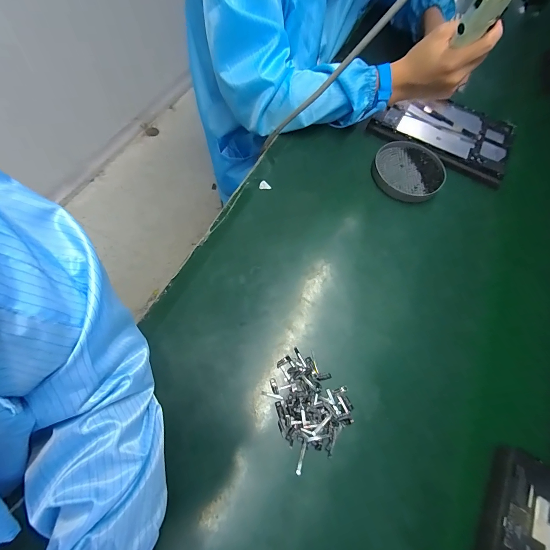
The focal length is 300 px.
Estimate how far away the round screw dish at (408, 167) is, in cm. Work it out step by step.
Edge pixels: (371, 171), (446, 172)
Actual size ≈ 12.6 cm
Size in pixels = √((446 − 371)² + (172 − 171)²) = 75 px
Depth = focal length × actual size / size in pixels = 300 × 12.6 / 75 = 50.4 cm
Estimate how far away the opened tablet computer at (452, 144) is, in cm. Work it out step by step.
Edge pixels: (373, 116), (504, 175)
Actual size ≈ 26.3 cm
Size in pixels = √((504 − 373)² + (175 − 116)²) = 144 px
Depth = focal length × actual size / size in pixels = 300 × 26.3 / 144 = 54.8 cm
